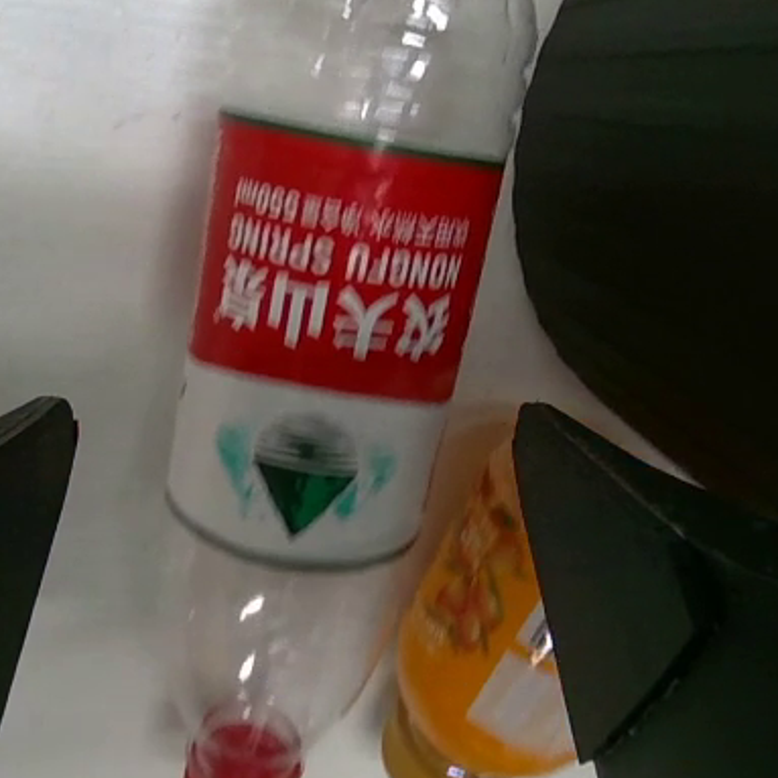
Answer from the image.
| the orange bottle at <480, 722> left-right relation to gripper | Right. |
